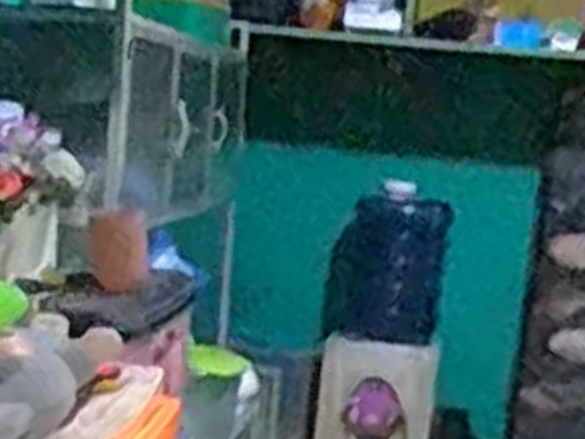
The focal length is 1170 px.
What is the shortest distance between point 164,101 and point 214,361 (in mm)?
511

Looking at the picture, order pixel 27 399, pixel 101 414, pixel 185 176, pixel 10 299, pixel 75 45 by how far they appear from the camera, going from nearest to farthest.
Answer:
1. pixel 10 299
2. pixel 27 399
3. pixel 101 414
4. pixel 75 45
5. pixel 185 176

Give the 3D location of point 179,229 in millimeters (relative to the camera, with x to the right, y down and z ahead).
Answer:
(-249, 21, 2558)

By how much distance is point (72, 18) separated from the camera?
6.446 ft

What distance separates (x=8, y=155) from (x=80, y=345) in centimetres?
60.6

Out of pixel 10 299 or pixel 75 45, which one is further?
pixel 75 45

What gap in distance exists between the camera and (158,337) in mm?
1598

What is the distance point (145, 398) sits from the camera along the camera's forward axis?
1330 millimetres

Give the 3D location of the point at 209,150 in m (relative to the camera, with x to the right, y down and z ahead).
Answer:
(-0.174, -0.144, 2.448)

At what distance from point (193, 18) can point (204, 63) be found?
9.2cm

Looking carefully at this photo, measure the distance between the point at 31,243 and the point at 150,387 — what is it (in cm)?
35.5

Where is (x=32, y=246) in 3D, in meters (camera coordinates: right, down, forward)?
(-0.362, 0.037, 1.600)

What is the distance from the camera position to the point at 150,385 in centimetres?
135.7

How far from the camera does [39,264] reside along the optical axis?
5.326 ft

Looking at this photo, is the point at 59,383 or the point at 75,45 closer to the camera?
the point at 59,383

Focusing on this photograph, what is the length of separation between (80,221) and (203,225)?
2.366ft

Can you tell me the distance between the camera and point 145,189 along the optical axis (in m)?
2.261

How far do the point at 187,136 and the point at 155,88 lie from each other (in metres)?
0.154

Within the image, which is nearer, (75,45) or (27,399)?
(27,399)

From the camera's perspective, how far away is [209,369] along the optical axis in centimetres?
218.7

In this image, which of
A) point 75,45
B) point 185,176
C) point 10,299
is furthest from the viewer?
point 185,176

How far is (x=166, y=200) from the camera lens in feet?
7.621

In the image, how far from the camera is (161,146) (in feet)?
7.395
